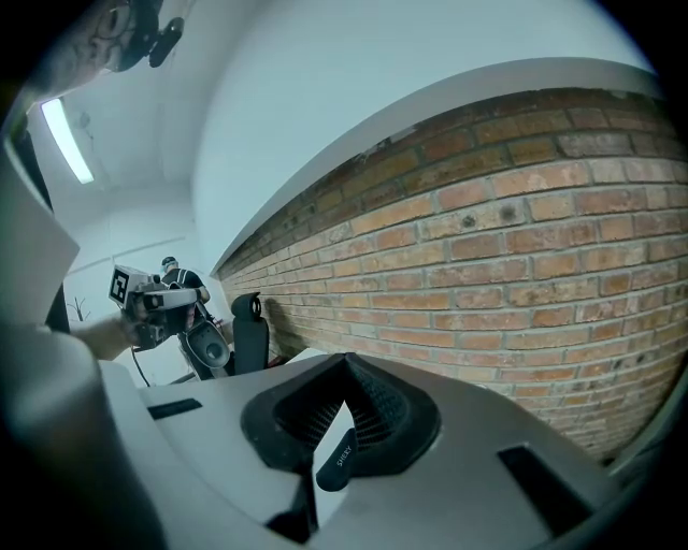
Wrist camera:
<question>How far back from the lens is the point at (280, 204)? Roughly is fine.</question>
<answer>About 56 centimetres.</answer>
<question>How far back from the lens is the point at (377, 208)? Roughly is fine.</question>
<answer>About 41 centimetres.</answer>
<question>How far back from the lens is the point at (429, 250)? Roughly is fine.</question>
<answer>About 36 centimetres.</answer>
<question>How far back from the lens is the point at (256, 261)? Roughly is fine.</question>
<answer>About 100 centimetres.</answer>
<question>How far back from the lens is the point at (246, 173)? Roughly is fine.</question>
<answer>About 53 centimetres.</answer>
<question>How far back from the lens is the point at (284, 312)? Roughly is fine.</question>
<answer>About 93 centimetres.</answer>
